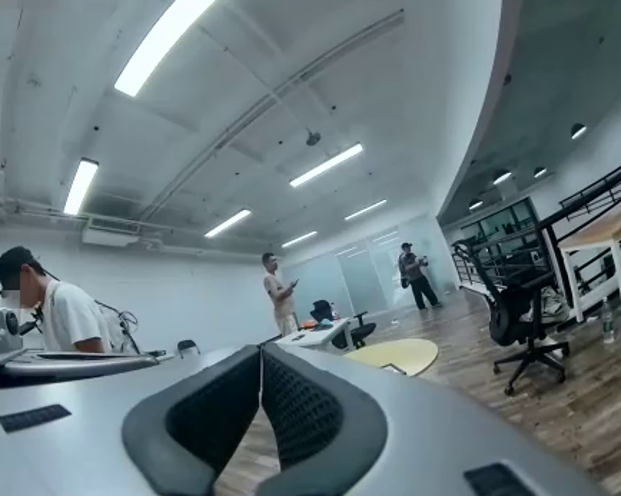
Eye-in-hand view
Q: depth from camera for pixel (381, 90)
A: 3.03 m
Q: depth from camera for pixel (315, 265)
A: 7.23 m
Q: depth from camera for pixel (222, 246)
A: 5.72 m
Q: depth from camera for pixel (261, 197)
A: 5.15 m
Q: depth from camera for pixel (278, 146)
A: 3.60 m
